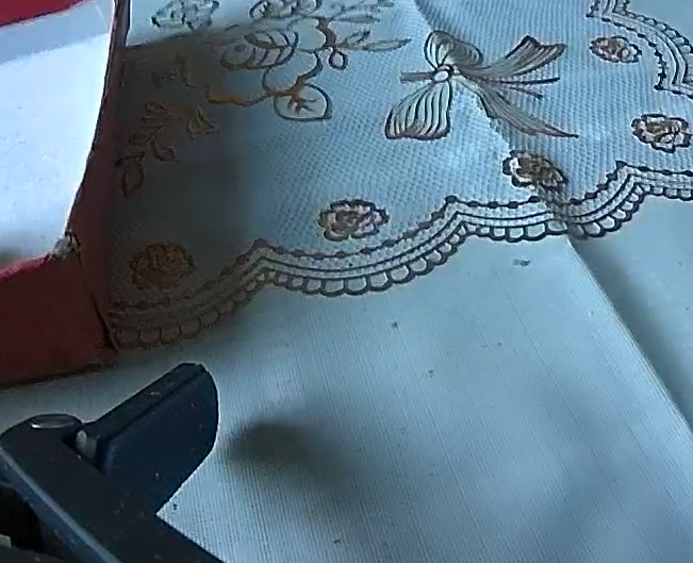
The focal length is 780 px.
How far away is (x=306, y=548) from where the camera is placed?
14.5 cm

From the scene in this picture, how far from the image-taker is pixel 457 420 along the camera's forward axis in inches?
6.34

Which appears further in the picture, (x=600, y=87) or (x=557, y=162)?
(x=600, y=87)

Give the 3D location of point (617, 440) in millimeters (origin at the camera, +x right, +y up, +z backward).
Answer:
(53, -32, -149)

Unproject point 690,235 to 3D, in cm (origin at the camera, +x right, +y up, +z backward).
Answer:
(8.7, 1.1, -19.0)

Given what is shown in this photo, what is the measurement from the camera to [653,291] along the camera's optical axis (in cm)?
17.8

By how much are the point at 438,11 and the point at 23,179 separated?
0.167 m

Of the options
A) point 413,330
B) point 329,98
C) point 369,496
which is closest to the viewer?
point 369,496

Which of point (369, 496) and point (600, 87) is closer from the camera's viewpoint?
point (369, 496)

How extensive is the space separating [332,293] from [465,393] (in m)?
0.045

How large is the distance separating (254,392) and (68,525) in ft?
0.326

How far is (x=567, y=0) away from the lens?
0.957 feet

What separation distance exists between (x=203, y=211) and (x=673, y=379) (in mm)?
134

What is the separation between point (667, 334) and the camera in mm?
168

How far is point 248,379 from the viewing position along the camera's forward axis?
0.582 feet

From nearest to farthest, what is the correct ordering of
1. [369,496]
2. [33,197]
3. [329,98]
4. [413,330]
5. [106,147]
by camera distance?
[369,496] → [413,330] → [106,147] → [33,197] → [329,98]

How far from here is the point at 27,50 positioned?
12.07 inches

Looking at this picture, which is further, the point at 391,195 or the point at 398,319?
the point at 391,195

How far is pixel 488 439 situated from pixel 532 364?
2.1 centimetres

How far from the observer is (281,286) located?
7.77 inches

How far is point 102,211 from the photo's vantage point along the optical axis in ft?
0.662

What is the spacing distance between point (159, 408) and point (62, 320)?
7.0 centimetres

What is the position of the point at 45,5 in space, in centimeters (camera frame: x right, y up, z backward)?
(-12.9, 10.9, -30.1)
